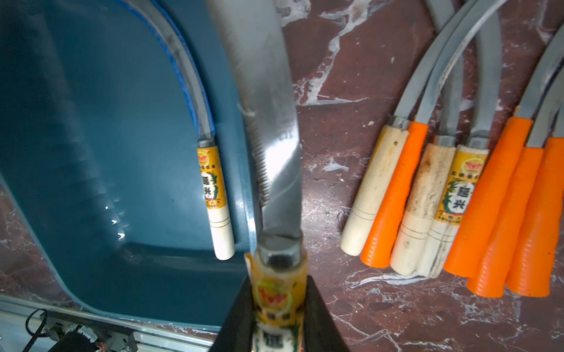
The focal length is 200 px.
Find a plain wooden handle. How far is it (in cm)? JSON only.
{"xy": [392, 138], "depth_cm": 17.2}
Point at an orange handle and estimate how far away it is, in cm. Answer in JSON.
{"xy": [374, 257], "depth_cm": 21.2}
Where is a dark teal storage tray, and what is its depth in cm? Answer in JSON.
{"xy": [100, 167], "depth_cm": 25.2}
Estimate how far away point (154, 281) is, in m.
0.263
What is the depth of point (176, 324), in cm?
21.8
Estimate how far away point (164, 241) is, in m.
0.276
